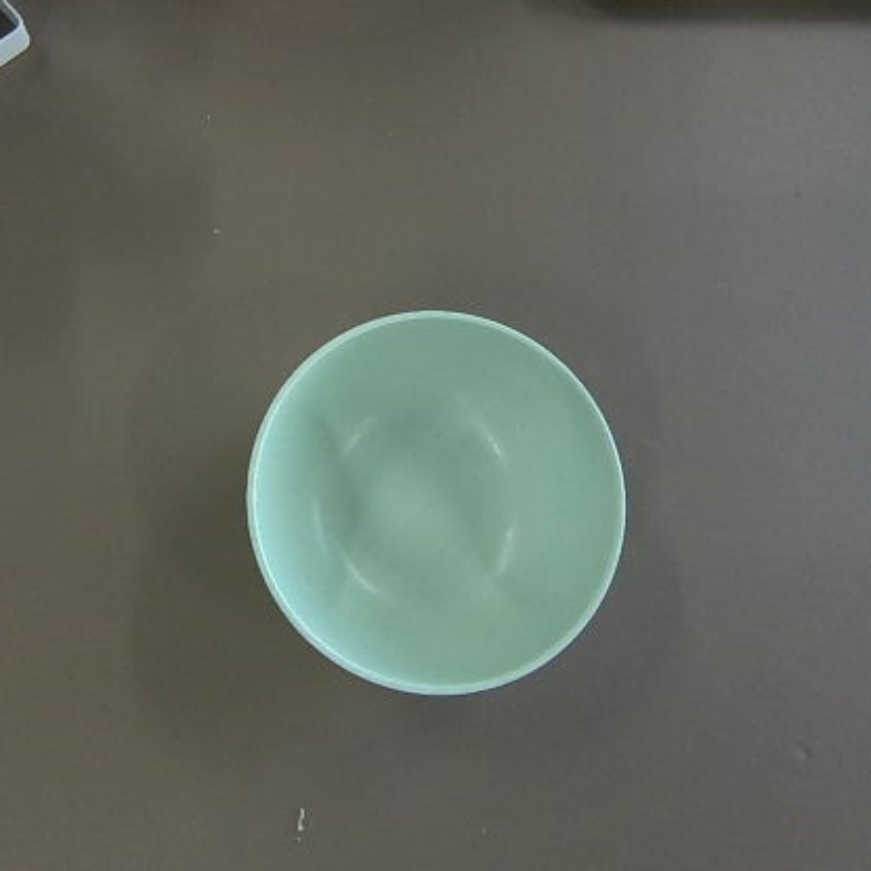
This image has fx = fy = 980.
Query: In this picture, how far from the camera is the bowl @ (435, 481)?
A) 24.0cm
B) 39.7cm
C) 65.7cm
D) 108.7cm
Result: B
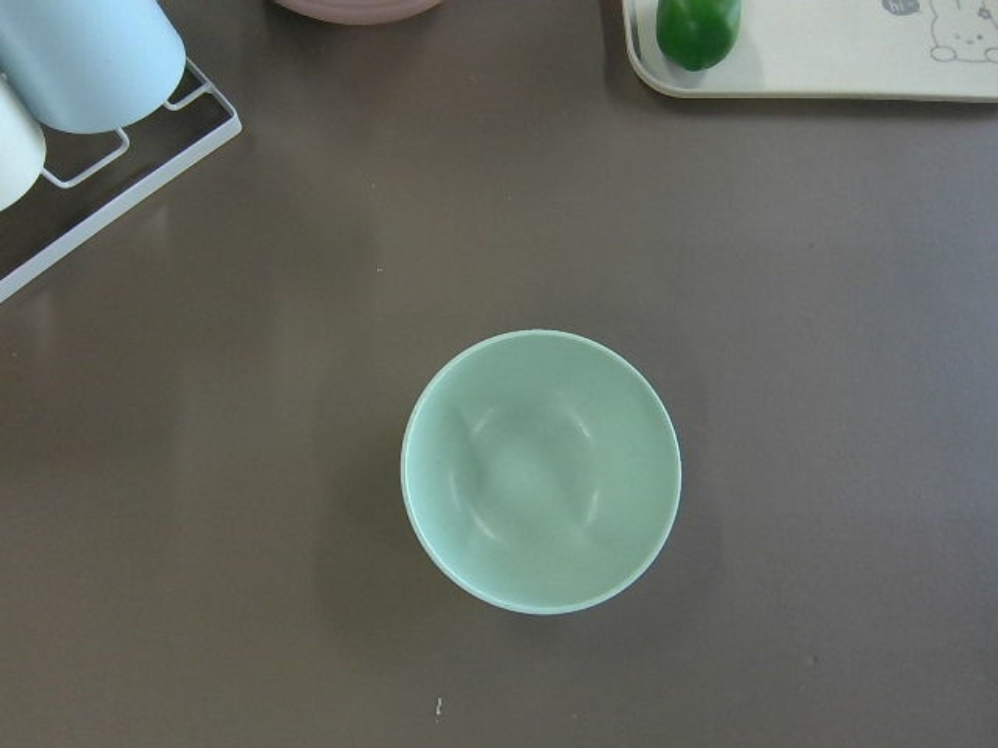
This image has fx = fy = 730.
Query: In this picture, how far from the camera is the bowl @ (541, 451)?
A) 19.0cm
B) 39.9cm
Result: B
